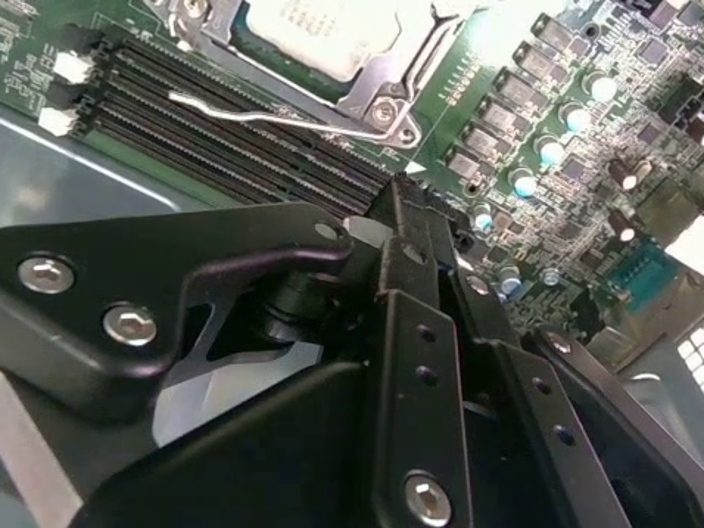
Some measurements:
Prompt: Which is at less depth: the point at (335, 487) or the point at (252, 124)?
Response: The point at (335, 487).

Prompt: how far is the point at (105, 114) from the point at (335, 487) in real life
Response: Roughly 17.7 centimeters.

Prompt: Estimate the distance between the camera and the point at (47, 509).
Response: Roughly 6.6 centimeters.

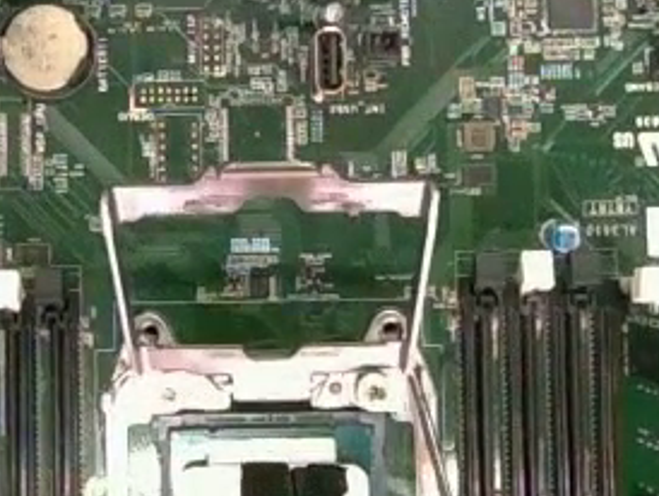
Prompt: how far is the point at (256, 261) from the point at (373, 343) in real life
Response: Roughly 3.2 centimeters.

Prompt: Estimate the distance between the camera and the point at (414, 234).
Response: Roughly 22.4 centimeters.

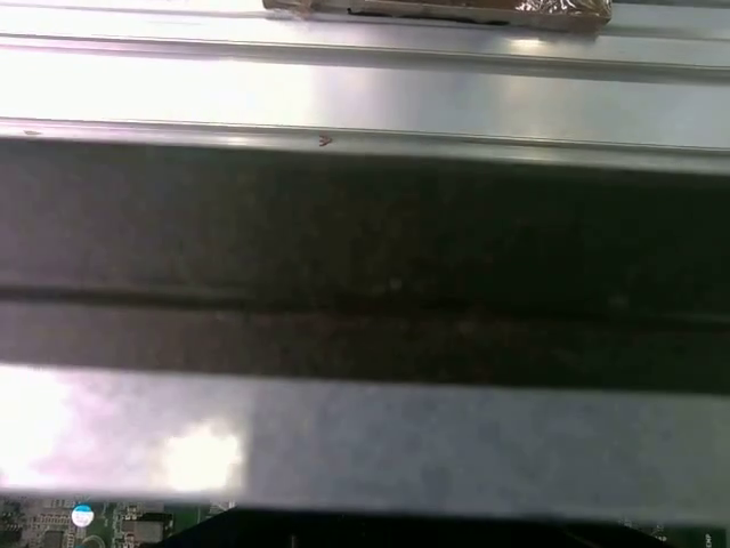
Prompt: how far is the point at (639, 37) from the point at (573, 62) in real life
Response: Roughly 3.4 centimeters.

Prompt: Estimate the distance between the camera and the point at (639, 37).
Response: Roughly 21.1 centimeters.

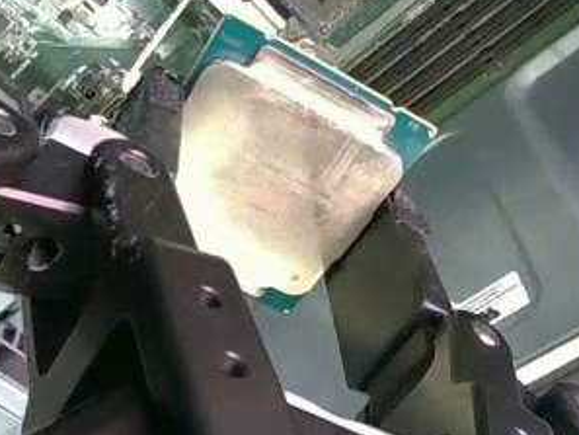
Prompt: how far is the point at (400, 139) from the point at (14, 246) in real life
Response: Roughly 7.4 centimeters.

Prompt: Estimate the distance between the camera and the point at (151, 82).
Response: Roughly 13.9 centimeters.

